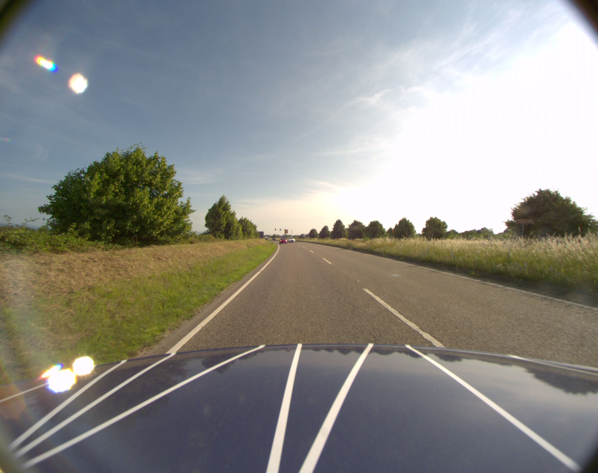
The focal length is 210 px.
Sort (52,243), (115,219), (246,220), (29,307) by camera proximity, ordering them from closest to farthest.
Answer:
(29,307)
(52,243)
(115,219)
(246,220)

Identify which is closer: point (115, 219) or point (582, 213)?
point (115, 219)

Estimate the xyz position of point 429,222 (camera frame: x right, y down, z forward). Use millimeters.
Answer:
(24133, -3038, 39159)

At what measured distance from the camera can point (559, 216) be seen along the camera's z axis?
20.8 metres

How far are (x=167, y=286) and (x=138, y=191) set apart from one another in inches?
268

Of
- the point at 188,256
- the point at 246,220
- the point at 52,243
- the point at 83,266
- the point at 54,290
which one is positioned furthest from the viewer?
the point at 246,220

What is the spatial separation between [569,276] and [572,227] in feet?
83.3

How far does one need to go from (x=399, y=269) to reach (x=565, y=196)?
85.4 ft

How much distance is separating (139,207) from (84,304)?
6.68 m

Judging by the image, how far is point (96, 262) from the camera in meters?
5.19

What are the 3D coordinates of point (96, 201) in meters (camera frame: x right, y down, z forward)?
(-8.31, -1.54, 8.58)

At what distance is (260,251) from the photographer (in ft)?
64.6

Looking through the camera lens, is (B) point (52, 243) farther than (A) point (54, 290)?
Yes

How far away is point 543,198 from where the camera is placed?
22.3 metres

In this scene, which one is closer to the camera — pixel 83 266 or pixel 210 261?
pixel 83 266

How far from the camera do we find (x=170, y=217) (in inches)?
430

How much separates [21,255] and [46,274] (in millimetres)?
2984

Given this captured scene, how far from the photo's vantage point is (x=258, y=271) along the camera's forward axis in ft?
34.9

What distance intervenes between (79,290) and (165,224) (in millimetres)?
6287

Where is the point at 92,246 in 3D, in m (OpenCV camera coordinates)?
(-7.52, 0.28, 7.61)

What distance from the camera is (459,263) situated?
8.52 metres

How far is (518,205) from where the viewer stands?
24.2 meters

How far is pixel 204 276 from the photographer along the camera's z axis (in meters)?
7.75
